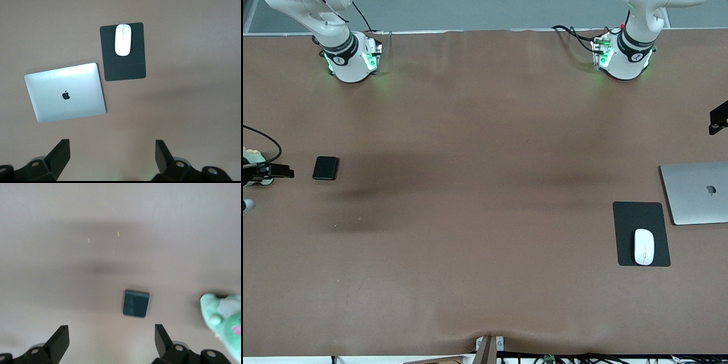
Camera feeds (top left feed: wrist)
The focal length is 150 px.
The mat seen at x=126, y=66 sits 57.7 centimetres from the camera.
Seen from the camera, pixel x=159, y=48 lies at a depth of 56.1 centimetres.
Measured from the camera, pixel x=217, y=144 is 63.3 centimetres away.
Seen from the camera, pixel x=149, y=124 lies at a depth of 62.4 centimetres.
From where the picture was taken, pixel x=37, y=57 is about 58.0 centimetres away.
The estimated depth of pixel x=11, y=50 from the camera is 57.8 centimetres.
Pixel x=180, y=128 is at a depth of 62.3 centimetres.
